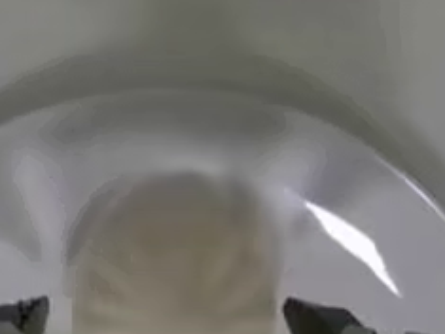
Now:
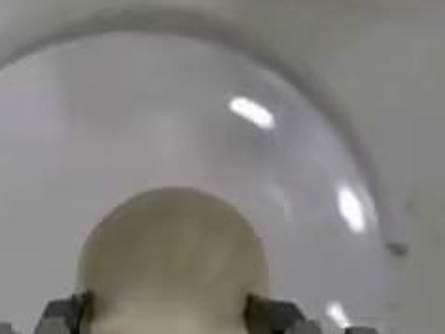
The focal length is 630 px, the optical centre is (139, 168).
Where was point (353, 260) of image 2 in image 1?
out of view
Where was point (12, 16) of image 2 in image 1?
out of view
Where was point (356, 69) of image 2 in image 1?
[426, 68]
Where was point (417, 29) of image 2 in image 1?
out of view
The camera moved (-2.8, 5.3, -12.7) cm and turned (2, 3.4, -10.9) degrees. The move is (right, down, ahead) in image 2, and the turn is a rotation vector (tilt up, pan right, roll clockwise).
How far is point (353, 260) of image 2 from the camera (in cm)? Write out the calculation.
In image 1: out of view, so can't triangulate
Depth ≈ 39.9 cm
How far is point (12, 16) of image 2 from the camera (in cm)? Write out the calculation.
In image 1: out of view, so can't triangulate
Depth ≈ 36.6 cm
